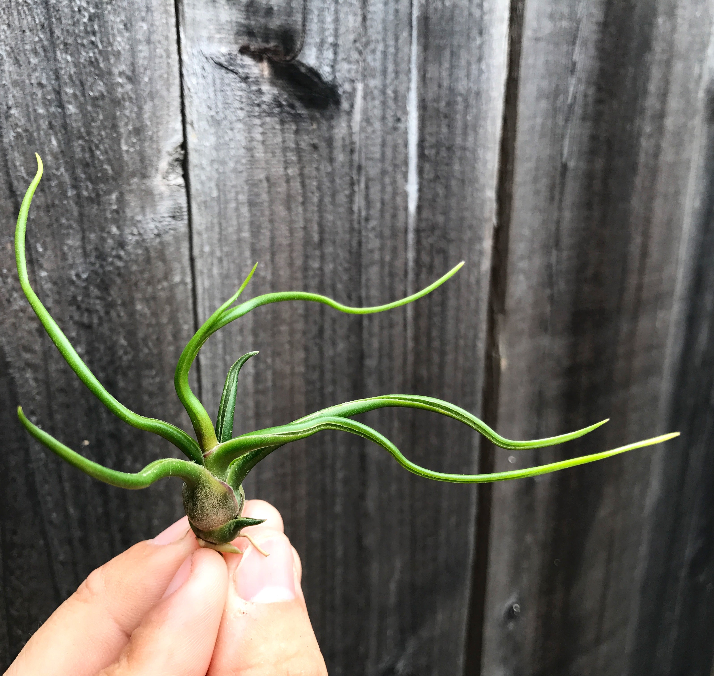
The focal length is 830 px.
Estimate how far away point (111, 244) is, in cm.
23.6
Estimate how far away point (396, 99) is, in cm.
26.5
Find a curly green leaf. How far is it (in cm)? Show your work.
Pixel: (303, 430)
Opposite edges: (206, 459), (677, 434)
Apparent size = sqrt((677 - 206)**2 + (459 - 434)**2) = 472 px
Physical size ~ 10.5 cm
Depth = focal length * physical size / apparent size = 830 * 10.5 / 472 = 18.5 cm
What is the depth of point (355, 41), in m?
0.25
